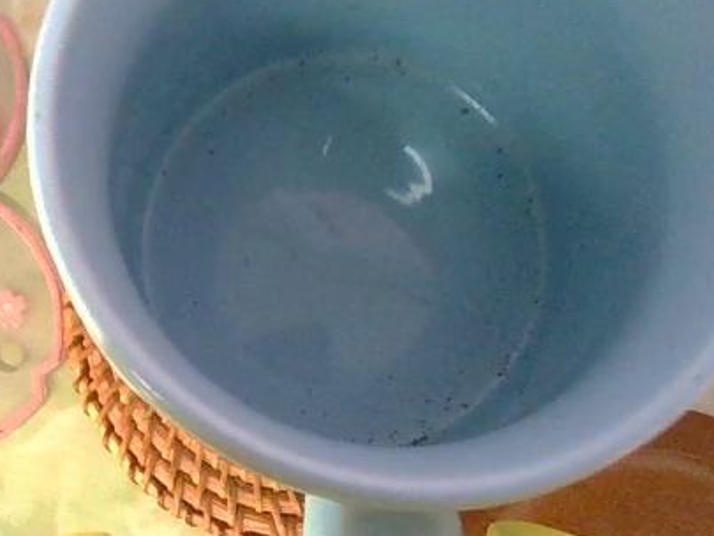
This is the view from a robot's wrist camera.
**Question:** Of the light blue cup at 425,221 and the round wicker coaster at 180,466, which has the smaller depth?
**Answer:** That's the light blue cup.

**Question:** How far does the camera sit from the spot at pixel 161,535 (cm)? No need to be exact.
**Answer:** It's roughly 15 cm from the lens.

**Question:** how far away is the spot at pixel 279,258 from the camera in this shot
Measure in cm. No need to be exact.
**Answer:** Maybe 13 cm.

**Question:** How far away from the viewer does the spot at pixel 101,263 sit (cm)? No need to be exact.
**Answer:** The camera is 7 cm from the spot at pixel 101,263.

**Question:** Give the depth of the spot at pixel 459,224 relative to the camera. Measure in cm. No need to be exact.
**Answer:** Somewhere near 13 cm.

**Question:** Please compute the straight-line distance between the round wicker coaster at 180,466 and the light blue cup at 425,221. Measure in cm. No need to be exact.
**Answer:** It's about 8 cm.

